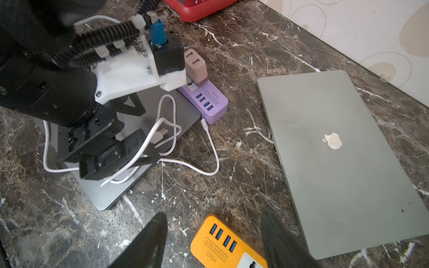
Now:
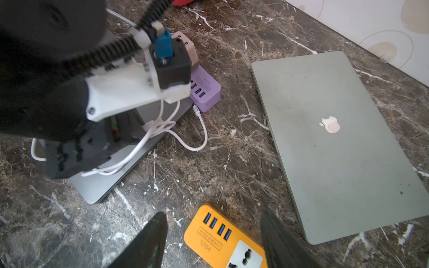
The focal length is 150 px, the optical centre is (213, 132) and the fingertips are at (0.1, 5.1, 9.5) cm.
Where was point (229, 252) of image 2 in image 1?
[234, 264]
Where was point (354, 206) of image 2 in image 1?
[356, 223]
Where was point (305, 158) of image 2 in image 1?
[308, 173]
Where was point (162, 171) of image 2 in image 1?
[170, 180]
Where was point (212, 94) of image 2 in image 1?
[220, 107]
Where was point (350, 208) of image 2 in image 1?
[352, 224]
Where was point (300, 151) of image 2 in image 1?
[304, 165]
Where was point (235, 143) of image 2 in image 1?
[240, 155]
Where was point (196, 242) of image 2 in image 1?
[202, 252]
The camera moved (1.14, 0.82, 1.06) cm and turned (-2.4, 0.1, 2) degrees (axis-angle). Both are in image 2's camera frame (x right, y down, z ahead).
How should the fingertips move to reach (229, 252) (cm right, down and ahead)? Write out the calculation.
Same point in image 1: (234, 264)
Lens distortion: small
Corrected for the turn = (234, 264) rotated by (2.4, -0.1, -2) degrees = (237, 252)
Parallax in x = 237 − 229 = 8 px, too small to triangulate
Estimated depth ≈ 18.3 cm
Right of the camera ≈ 1.9 cm
Down from the camera ≈ 13.7 cm
Offset = (right, down, depth) − fingertips = (1.9, 13.7, 18.3) − (0.1, 5.1, 9.5) = (1.8, 8.6, 8.8) cm
Between the fingers? no
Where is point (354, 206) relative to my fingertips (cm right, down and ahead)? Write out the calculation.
Same point in image 1: (356, 223)
Lens distortion: small
Corrected for the turn = (356, 223) rotated by (2.4, -0.1, -2) degrees = (355, 210)
Parallax in y = 210 − 206 = 4 px, too small to triangulate
Estimated depth ≈ 22.3 cm
Right of the camera ≈ 21.0 cm
Down from the camera ≈ 10.3 cm
Offset = (right, down, depth) − fingertips = (21.0, 10.3, 22.3) − (0.1, 5.1, 9.5) = (20.9, 5.2, 12.8) cm
Between the fingers? no
